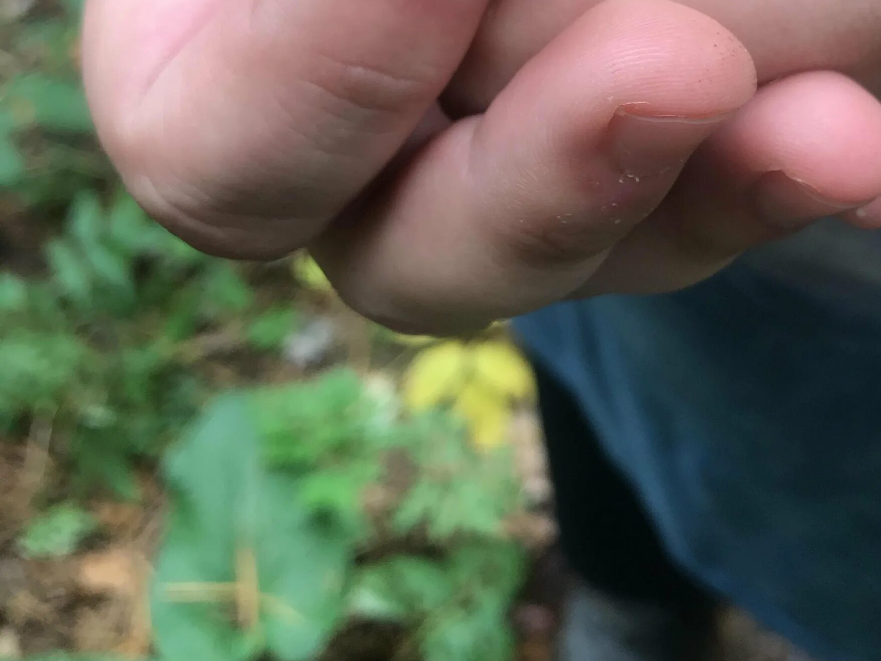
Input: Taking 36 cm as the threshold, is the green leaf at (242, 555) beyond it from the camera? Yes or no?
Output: Yes
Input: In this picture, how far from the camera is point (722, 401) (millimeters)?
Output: 707 mm
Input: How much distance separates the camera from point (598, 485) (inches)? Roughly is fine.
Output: 35 in
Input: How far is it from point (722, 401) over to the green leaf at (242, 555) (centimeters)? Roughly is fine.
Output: 29 cm
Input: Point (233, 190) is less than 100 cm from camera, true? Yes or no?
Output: Yes
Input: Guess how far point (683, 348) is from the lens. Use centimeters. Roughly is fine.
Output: 71 cm
